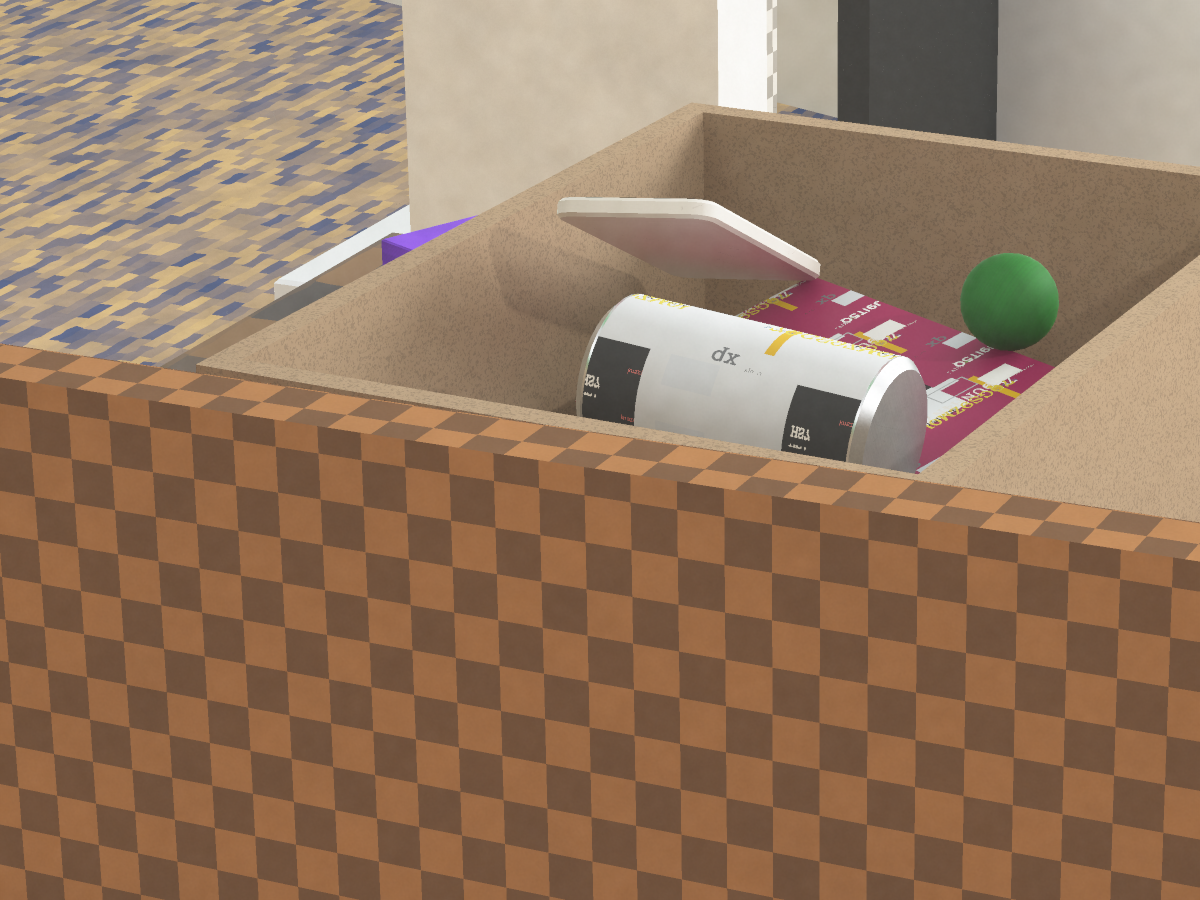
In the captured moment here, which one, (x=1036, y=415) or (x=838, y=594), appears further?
(x=1036, y=415)

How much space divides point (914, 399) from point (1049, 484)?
0.300ft

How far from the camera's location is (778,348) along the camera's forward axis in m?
1.472

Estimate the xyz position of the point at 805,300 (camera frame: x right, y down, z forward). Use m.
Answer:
(0.088, -0.064, 1.670)

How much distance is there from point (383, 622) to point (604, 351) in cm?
64.1

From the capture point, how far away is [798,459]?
1.343 metres

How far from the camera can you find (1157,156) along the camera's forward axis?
4.940m

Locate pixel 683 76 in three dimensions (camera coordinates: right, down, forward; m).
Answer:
(0.062, -0.277, 2.890)

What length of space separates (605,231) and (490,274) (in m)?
0.051

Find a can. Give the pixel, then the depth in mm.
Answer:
[752, 385], 1465 mm

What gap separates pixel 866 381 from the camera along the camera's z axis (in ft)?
4.762

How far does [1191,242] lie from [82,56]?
422.0 centimetres

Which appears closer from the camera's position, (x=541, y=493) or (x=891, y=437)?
(x=541, y=493)

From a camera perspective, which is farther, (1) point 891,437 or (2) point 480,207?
(2) point 480,207

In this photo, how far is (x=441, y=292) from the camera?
1576 millimetres

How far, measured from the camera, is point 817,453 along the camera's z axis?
1452mm

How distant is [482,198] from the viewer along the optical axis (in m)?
3.000

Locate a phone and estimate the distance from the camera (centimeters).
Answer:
[689, 238], 160.6 centimeters

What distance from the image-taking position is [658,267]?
5.534 feet
